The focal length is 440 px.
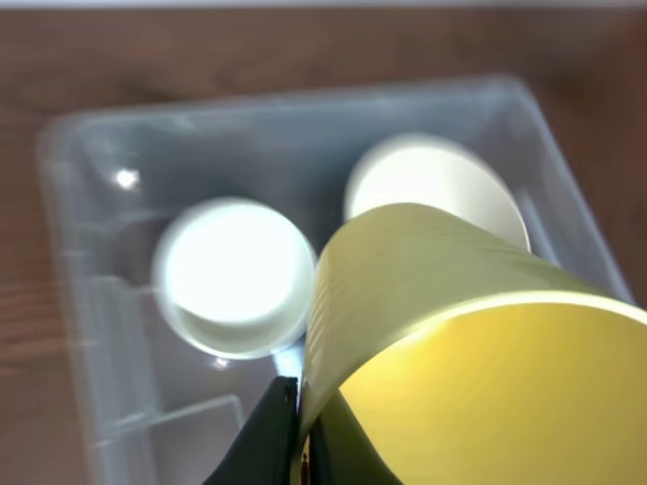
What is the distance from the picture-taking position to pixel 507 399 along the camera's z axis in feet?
0.431

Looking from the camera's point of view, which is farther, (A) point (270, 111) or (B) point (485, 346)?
(A) point (270, 111)

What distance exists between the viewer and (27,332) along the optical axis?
31.8 centimetres

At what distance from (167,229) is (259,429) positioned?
0.338m

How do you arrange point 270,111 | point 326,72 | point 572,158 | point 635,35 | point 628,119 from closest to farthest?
point 270,111
point 326,72
point 572,158
point 628,119
point 635,35

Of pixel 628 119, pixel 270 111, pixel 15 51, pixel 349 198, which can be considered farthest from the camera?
pixel 628 119

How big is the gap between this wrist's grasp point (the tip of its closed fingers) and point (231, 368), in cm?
28.4

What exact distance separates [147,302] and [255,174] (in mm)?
148

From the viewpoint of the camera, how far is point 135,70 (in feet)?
1.375

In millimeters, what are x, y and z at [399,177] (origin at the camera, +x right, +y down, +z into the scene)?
(65, -57, 386)

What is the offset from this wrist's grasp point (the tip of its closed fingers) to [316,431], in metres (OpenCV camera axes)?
(0.007, -0.003, -0.024)

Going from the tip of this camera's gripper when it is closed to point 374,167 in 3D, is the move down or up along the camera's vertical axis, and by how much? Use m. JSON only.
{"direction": "up", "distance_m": 0.094}

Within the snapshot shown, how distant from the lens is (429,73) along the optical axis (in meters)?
0.556

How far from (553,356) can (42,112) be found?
1.410 feet

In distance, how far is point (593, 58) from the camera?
68.0 cm

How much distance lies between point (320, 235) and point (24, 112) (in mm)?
289

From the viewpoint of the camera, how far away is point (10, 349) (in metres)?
0.310

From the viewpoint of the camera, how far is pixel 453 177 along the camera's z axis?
1.286 ft

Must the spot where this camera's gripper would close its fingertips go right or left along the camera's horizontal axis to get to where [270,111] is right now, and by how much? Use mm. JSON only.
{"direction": "left", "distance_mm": 30}

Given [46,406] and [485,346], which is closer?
[485,346]

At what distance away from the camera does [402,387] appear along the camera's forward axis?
151 mm

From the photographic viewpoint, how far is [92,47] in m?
0.410

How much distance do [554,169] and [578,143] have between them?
294 mm

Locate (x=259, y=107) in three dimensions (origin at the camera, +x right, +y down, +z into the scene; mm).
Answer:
(-44, -93, 298)

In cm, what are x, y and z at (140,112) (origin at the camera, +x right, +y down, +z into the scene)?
(-17.5, -12.4, 40.6)

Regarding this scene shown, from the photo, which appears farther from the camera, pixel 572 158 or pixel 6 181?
pixel 572 158
